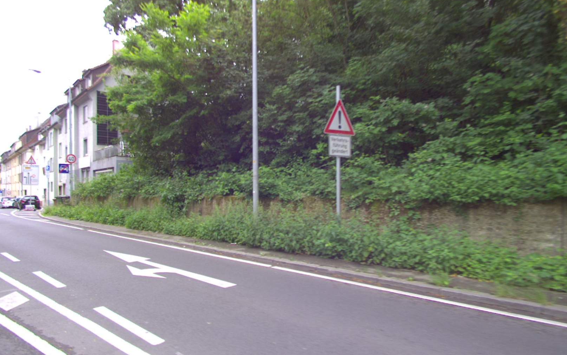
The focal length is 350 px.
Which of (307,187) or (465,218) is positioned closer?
(465,218)

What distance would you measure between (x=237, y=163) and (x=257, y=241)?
654 centimetres

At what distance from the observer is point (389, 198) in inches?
303

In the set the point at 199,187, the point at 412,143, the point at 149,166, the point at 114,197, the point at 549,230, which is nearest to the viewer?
the point at 549,230

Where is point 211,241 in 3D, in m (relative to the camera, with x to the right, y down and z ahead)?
(-2.02, 1.74, 9.65)

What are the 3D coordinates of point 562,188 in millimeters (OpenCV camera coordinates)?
(4437, 186, 5934)

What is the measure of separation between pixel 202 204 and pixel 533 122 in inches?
364

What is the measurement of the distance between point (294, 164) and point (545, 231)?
671 cm

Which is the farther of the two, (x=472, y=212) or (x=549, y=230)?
(x=472, y=212)

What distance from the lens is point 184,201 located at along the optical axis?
1266cm

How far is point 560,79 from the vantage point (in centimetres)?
717

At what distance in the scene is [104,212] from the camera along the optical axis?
1540 centimetres

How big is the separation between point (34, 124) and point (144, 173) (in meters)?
67.4

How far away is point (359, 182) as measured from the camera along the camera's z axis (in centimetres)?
838

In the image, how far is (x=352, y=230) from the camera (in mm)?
7149

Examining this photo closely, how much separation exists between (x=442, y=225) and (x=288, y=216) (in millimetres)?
3726

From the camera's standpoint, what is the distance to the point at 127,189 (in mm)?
15781

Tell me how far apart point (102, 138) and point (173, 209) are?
2131 centimetres

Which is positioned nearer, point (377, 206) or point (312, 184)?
point (377, 206)

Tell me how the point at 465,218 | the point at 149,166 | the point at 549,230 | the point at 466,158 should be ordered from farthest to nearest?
the point at 149,166 → the point at 466,158 → the point at 465,218 → the point at 549,230

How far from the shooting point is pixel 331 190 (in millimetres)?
8502

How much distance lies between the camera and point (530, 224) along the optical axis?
615 centimetres

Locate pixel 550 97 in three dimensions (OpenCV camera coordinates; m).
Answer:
(5.64, -1.65, 7.94)
